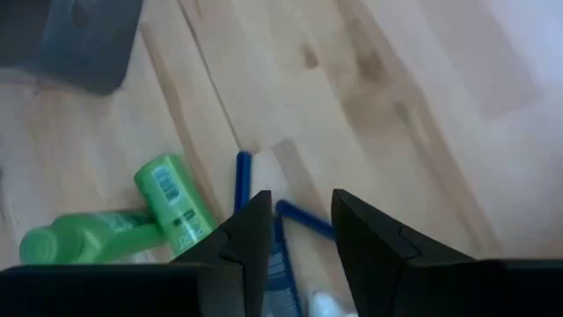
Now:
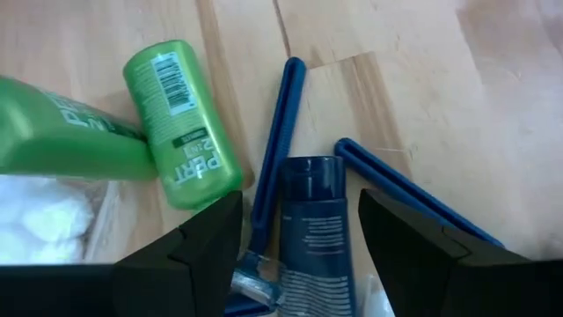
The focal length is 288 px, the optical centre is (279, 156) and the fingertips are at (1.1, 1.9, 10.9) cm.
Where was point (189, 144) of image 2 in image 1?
[184, 222]
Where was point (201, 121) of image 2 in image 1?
[189, 205]
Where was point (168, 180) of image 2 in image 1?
[174, 247]
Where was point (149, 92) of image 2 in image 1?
[153, 192]
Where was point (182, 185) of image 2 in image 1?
[183, 249]
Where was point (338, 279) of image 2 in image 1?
[285, 290]
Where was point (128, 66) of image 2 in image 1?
[137, 176]
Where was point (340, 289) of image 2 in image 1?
[288, 296]
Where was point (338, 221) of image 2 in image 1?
[280, 255]
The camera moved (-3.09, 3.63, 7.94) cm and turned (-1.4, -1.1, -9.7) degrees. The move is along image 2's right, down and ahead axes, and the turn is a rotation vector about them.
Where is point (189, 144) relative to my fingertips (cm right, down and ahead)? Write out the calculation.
Match in image 1: (184, 222)
Lens distortion: small
Corrected for the turn = (184, 222) rotated by (1.4, 1.1, 9.7) degrees = (181, 198)
Disparity in y = 198 - 144 = 54 px
Pixels from centre = 198 - 156 = 42 px
Depth = (focal length × move down - pixels from centre × move ahead) / disparity = (288 × 3.63 - 42 × 7.94) / 54 = (1045.44 - 333.48) / 54 = 711.96 / 54 = 13.2 cm
Right of the camera = (x - centre x) × depth / focal length = (189 - 279) × 13.2 / 288 = -4.1 cm
Down from the camera = (y - centre y) × depth / focal length = (144 - 156) × 13.2 / 288 = -0.5 cm
Offset = (right, down, depth) - fingertips = (-4.1, -0.5, 13.2) - (1.1, 1.9, 10.9) = (-5.2, -2.4, 2.3) cm
Between the fingers? no
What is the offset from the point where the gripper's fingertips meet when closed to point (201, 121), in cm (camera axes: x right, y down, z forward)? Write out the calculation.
Match in image 1: (189, 205)
Lens distortion: small
Corrected for the turn = (189, 205) rotated by (1.4, 1.1, 9.7) degrees = (189, 182)
Disparity in y = 182 - 121 = 61 px
Pixels from centre = 182 - 156 = 26 px
Depth = (focal length × move down - pixels from centre × move ahead) / disparity = (288 × 3.63 - 26 × 7.94) / 61 = (1045.44 - 206.44) / 61 = 839 / 61 = 13.8 cm
Right of the camera = (x - centre x) × depth / focal length = (201 - 279) × 13.8 / 288 = -3.7 cm
Down from the camera = (y - centre y) × depth / focal length = (121 - 156) × 13.8 / 288 = -1.7 cm
Offset = (right, down, depth) - fingertips = (-3.7, -1.7, 13.8) - (1.1, 1.9, 10.9) = (-4.8, -3.6, 2.9) cm
Between the fingers? no
